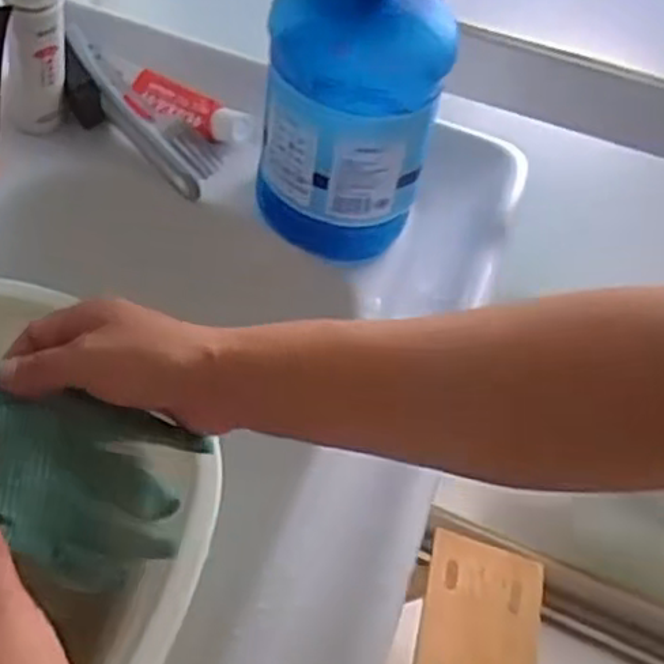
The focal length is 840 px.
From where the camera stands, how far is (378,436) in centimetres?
38.8

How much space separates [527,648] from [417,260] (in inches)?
25.62

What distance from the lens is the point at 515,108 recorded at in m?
0.77

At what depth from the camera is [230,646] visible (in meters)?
0.45

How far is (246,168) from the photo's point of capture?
649 millimetres

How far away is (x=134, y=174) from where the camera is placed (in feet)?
2.04

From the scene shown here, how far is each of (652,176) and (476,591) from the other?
56.7 centimetres

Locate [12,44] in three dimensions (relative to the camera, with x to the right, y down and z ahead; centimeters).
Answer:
(-22.2, -20.0, 54.0)

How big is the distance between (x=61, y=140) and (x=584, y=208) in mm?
527

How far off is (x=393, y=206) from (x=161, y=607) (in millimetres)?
285

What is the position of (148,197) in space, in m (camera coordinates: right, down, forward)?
(-0.137, -0.100, 0.611)

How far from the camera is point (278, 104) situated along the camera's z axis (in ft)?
1.69

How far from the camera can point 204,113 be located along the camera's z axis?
654 millimetres

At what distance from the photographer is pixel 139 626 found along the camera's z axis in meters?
0.46

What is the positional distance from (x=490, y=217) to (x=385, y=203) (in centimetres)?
9.7

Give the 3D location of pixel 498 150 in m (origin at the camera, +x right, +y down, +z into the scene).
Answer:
(0.124, -0.138, 0.642)

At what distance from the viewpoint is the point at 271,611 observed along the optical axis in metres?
0.45
